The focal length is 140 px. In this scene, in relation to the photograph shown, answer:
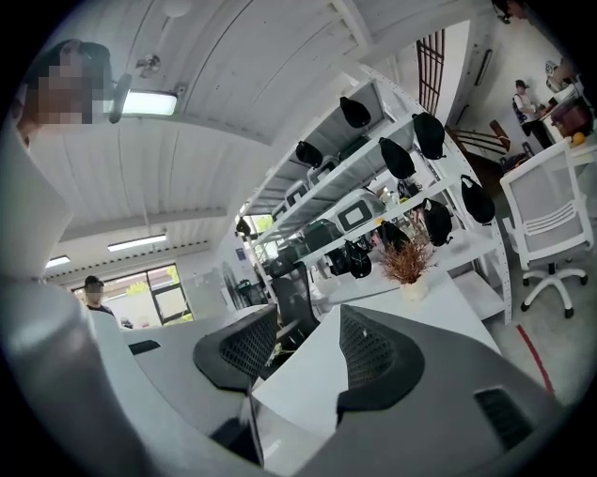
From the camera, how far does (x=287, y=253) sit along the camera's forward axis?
140.7 cm

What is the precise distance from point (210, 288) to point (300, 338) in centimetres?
393.1

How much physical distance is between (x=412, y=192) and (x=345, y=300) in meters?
1.06

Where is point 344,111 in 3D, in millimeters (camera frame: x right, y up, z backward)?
(289, 820, -709)

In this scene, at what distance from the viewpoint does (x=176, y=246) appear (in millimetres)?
3571

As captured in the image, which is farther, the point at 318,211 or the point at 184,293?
the point at 184,293

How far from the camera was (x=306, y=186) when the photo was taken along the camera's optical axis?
121.8 centimetres

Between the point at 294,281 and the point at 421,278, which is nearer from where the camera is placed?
the point at 421,278

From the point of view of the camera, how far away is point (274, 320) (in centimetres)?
9.5

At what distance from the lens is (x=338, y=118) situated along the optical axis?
2.953 feet

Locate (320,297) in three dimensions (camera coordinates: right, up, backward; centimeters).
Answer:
(18.9, -51.9, -119.4)

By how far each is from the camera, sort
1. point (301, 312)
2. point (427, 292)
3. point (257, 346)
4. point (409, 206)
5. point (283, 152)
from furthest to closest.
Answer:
point (283, 152) > point (301, 312) > point (409, 206) > point (427, 292) > point (257, 346)

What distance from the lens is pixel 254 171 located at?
2486 mm

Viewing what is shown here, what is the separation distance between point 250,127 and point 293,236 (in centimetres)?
168.3

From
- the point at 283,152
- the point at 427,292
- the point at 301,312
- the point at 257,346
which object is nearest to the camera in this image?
the point at 257,346

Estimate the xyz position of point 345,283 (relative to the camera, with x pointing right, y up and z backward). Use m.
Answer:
(0.434, -0.415, -1.250)

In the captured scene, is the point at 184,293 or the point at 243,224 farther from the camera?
the point at 184,293

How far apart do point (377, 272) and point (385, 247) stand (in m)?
0.43

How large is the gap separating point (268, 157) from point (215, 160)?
872mm

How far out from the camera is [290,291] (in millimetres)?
1149

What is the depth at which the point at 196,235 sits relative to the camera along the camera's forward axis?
3.62 metres

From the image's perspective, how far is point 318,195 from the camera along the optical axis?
1.18m

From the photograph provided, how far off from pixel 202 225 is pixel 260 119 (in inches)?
118.28
